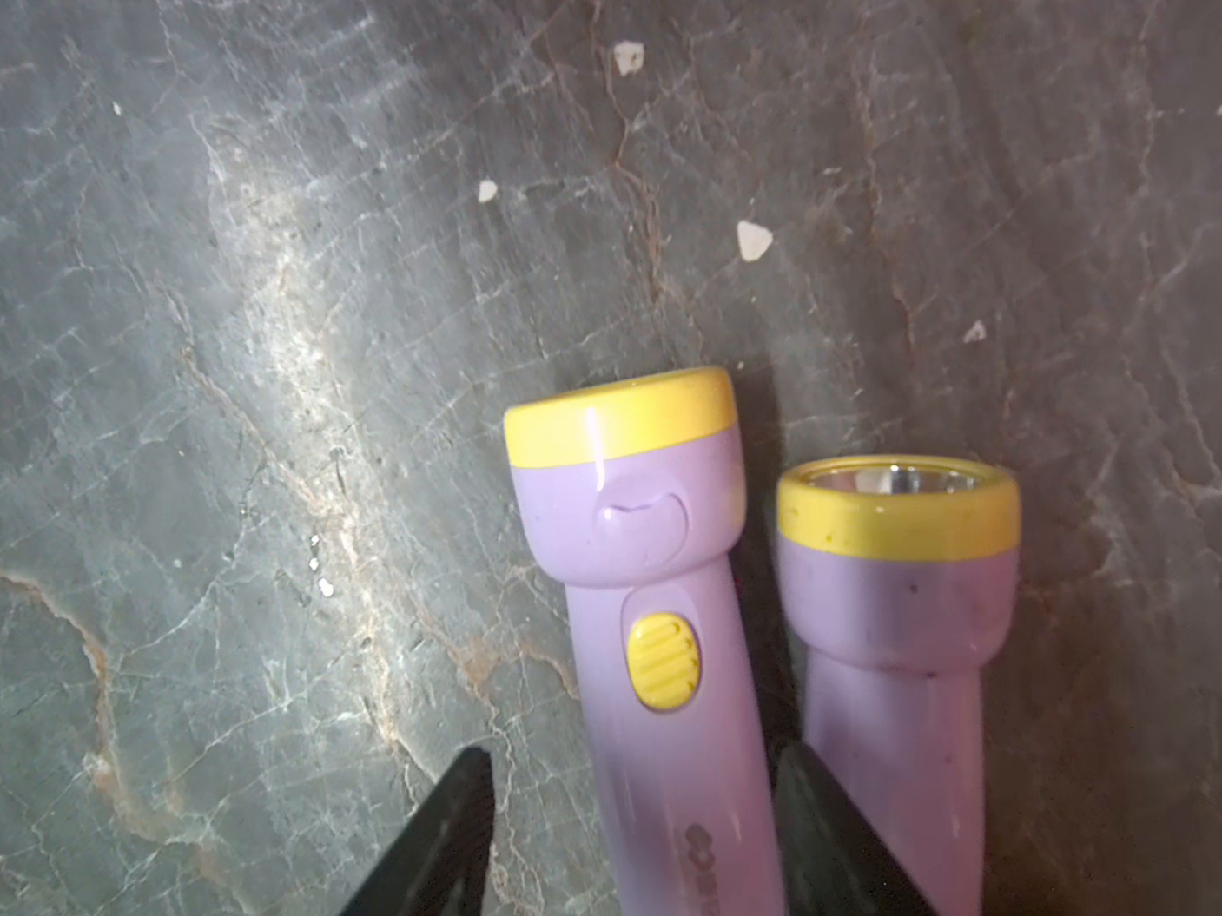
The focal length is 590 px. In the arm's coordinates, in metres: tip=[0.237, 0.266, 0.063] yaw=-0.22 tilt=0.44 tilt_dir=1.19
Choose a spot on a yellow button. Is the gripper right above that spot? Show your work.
Yellow button: pixel (650, 633)
Spot straight below the gripper: (625, 747)
Offset right in the picture ~ 0.005 m
Offset up in the picture ~ 0.021 m
Picture right, in the arm's axes = (cos(yaw), sin(yaw)) = (cos(-0.22), sin(-0.22)) = (0.976, -0.218)
Picture up, in the arm's axes = (-sin(yaw), cos(yaw)) = (0.218, 0.976)
Move = offset right * picture right + offset up * picture up = 0.005 * (0.976, -0.218) + 0.021 * (0.218, 0.976) = (0.009, 0.019) m
Target = tip + move = (0.237, 0.266) + (0.009, 0.019) = (0.246, 0.285) m
Length of the move = sqrt(0.009**2 + 0.019**2) = 0.021 m
Lined up (within 0.02 m)? 0.021 >= 0.02, so no
